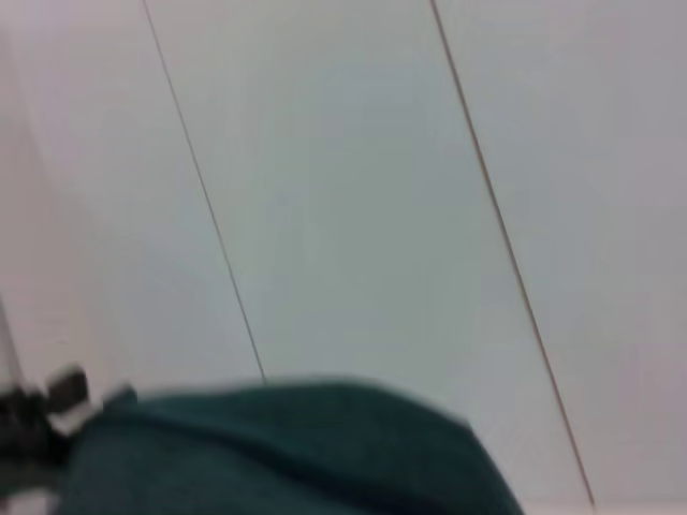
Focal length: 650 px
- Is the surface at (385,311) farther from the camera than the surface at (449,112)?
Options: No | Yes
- Yes
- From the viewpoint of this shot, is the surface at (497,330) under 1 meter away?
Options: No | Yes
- Yes
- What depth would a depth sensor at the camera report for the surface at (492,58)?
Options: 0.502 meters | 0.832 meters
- 0.502 meters
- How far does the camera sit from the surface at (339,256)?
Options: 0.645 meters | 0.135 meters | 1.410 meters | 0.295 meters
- 0.645 meters
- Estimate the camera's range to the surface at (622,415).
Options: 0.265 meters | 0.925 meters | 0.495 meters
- 0.495 meters
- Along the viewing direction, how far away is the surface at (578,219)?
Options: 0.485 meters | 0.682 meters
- 0.485 meters
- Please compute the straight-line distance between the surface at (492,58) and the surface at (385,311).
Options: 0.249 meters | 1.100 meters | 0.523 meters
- 0.249 meters
